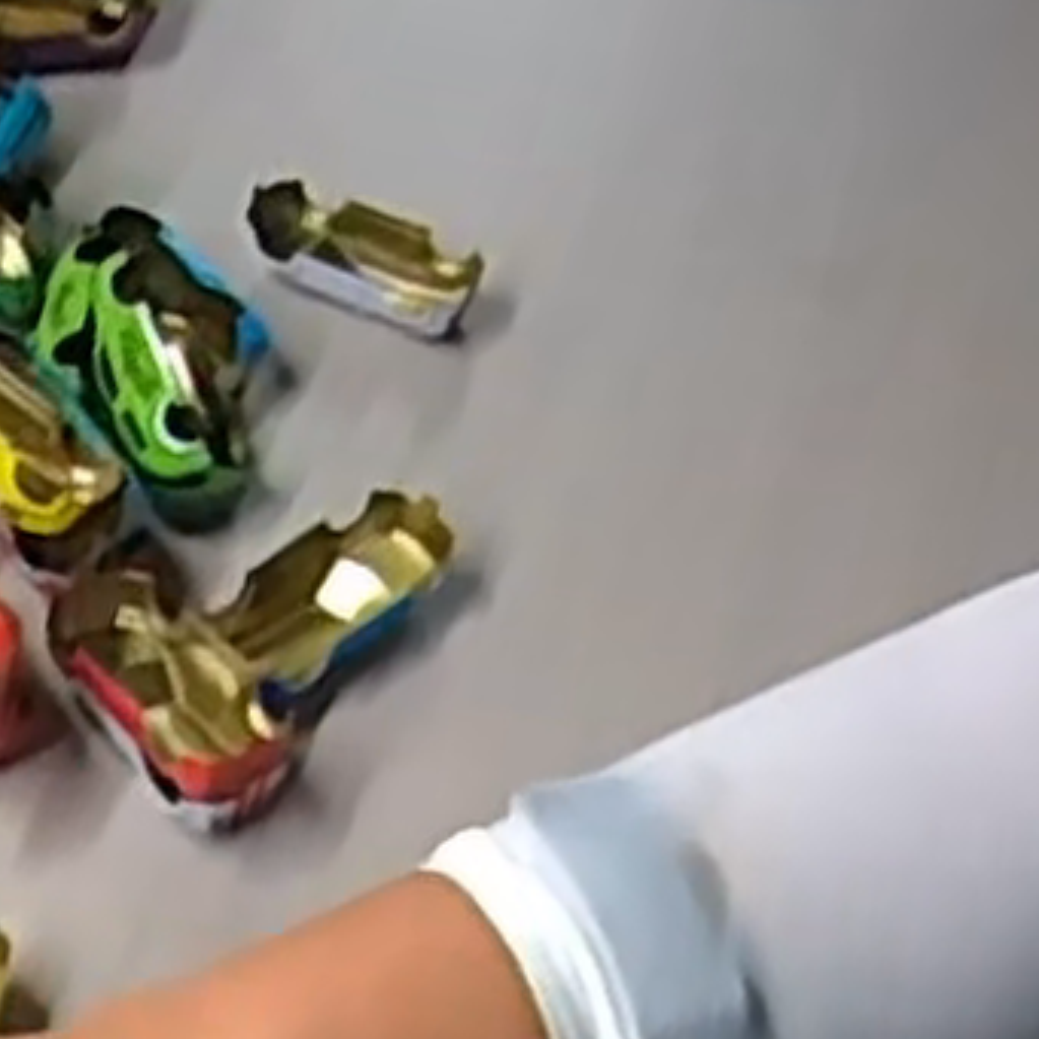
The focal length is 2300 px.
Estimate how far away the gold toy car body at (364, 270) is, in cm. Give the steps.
Opposite edges: (246, 212), (473, 300)
Physical span ≈ 6.5 cm
Apparent span = √((473 − 246)² + (300 − 212)²) = 243 px
Depth = focal length × physical span ÷ apparent span = 2300 × 6.5 ÷ 243 = 61.5 cm
